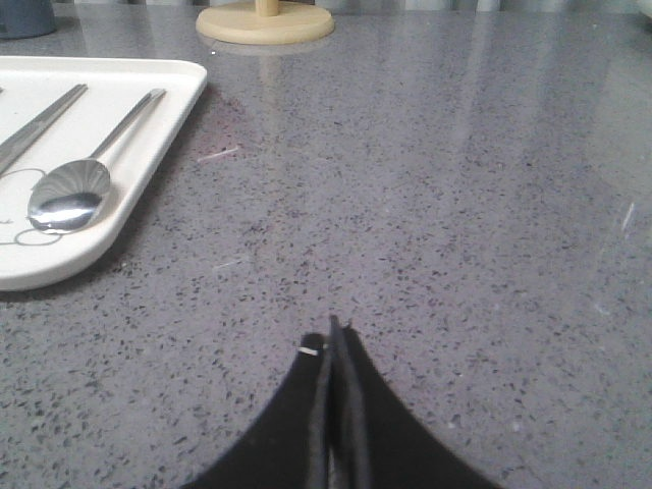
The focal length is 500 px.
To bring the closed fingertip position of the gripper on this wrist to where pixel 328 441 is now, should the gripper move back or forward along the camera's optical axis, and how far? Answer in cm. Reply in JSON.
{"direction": "back", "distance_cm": 3.3}

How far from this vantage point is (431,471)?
0.063 meters

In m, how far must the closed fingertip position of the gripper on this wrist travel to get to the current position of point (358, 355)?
0.020

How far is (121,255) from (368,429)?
0.585ft

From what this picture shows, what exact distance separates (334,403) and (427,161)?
0.232m

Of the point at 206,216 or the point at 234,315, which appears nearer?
the point at 234,315

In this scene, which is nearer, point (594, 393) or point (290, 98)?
point (594, 393)

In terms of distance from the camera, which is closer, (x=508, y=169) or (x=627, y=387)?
(x=627, y=387)

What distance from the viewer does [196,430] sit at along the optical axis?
0.154 m

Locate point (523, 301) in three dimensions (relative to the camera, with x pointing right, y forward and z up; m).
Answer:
(0.081, 0.203, -0.027)

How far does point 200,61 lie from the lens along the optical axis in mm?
450

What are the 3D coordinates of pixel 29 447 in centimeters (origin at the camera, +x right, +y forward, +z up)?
(-8.7, 14.9, -6.3)

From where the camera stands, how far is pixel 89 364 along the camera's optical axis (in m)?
0.174

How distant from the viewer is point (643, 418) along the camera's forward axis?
0.160m

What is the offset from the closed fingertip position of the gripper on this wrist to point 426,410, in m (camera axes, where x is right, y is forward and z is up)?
(0.030, 0.045, -0.025)

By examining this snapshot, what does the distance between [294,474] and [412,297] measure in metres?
0.145

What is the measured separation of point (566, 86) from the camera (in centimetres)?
41.0

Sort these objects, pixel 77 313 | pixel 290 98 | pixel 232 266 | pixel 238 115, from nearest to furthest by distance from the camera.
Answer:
pixel 77 313, pixel 232 266, pixel 238 115, pixel 290 98

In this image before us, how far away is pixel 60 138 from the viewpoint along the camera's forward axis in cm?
31.5

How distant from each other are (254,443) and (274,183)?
214mm

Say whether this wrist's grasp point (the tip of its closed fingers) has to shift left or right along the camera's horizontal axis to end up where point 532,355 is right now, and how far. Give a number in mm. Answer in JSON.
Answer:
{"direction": "right", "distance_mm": 72}

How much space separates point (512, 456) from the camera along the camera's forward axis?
149mm

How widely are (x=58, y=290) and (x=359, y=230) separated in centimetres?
13.2

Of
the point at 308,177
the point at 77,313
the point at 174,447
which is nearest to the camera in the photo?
the point at 174,447

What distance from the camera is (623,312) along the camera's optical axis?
199 mm

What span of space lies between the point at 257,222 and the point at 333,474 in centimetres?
15.7

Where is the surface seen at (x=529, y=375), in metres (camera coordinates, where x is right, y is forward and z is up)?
(0.071, 0.173, -0.049)
